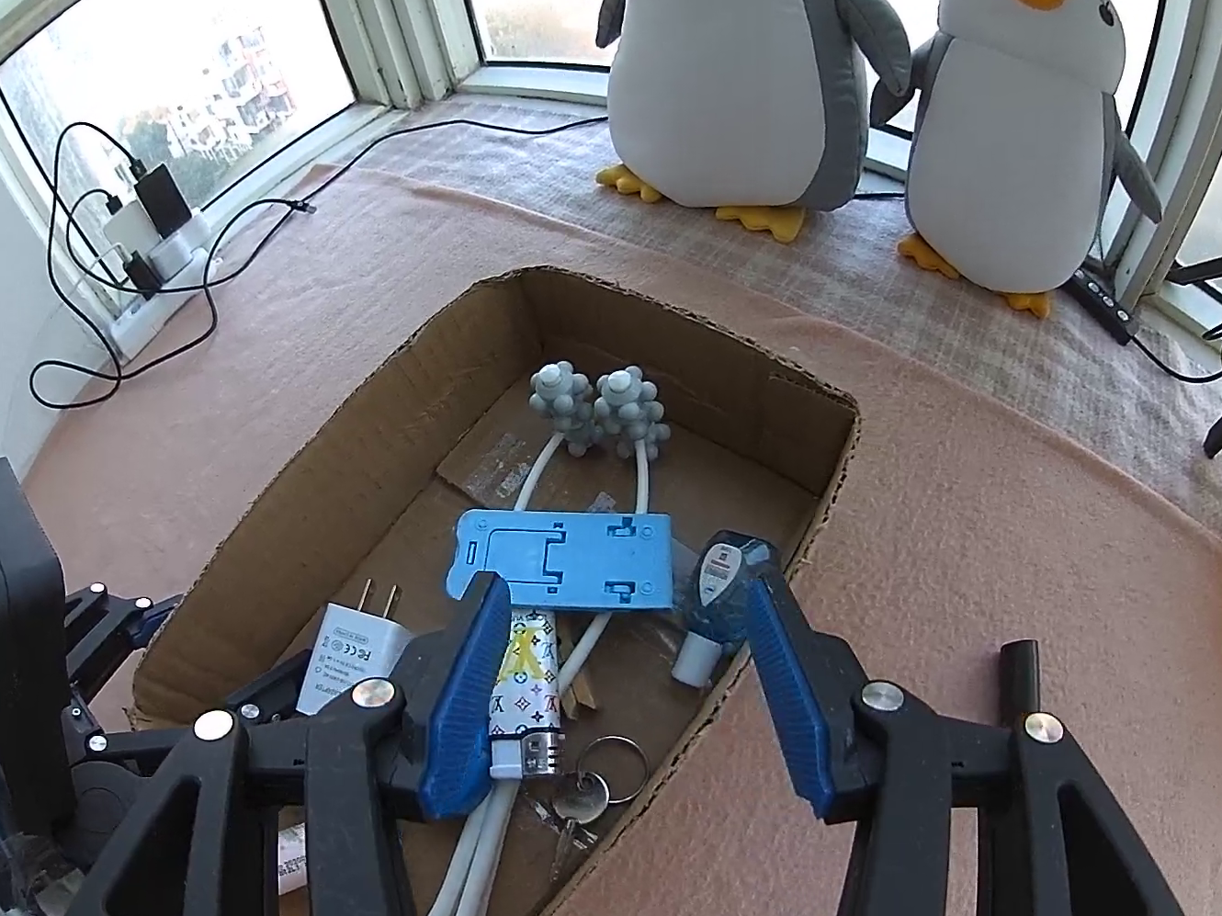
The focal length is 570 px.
Query: If I flick the white AC adapter sideways toward whichever left-or-right border of the image is farthest, does it go right or left? Return JSON.
Result: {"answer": "right"}
Query: Scanning the image column by column from left to right, which do you reach first, the small blue bottle at (721, 592) or the patterned lighter? Return JSON.
Result: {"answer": "the patterned lighter"}
Query: What sign is the white AC adapter's horizontal offset from centre if leftward counts as positive, negative or positive? Return JSON.
Result: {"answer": "positive"}
